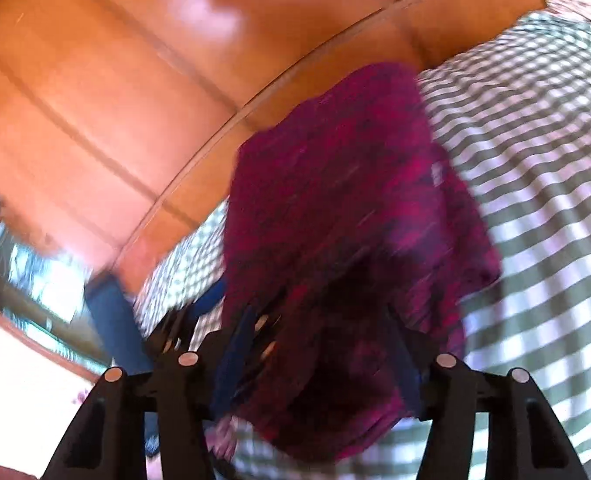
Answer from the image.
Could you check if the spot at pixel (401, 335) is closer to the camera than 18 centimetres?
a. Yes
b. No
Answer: a
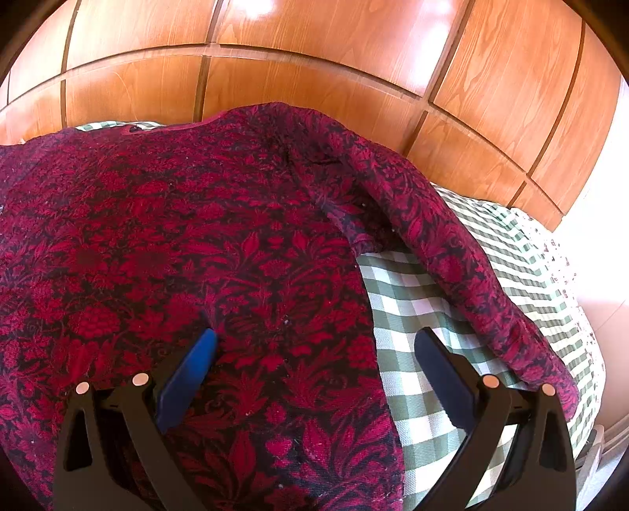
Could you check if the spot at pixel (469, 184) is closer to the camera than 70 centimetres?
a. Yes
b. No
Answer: a
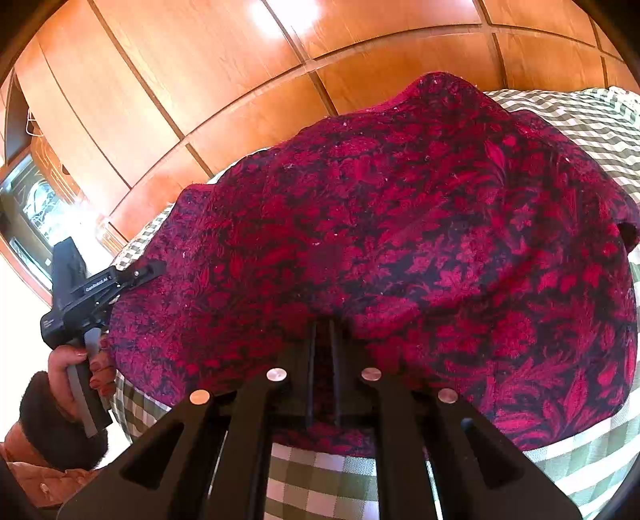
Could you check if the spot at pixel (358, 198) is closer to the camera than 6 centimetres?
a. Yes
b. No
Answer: b
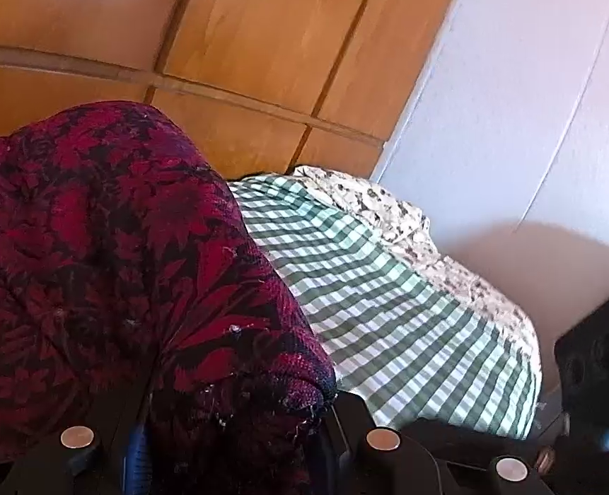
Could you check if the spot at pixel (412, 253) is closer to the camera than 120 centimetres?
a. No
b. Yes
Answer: b
